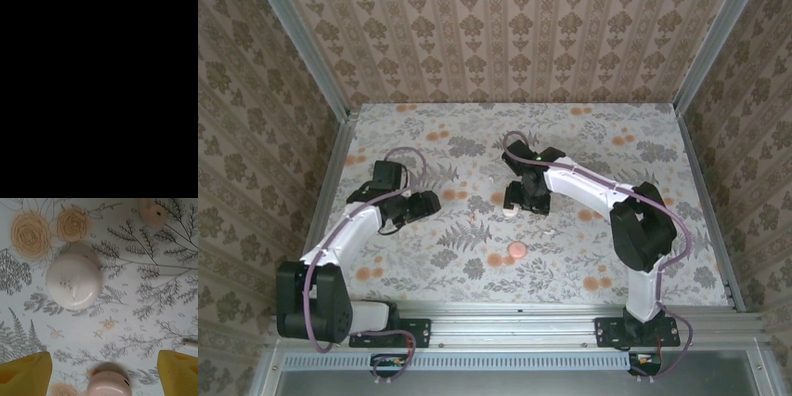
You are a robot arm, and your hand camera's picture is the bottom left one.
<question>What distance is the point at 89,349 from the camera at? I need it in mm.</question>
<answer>178</answer>
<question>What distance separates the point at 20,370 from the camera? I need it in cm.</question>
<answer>7.0</answer>
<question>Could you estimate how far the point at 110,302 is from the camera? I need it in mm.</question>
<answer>154</answer>
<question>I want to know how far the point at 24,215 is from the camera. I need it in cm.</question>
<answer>14.3</answer>
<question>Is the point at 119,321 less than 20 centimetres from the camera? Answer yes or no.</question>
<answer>Yes.</answer>
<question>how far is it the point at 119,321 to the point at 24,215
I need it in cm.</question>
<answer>13.0</answer>
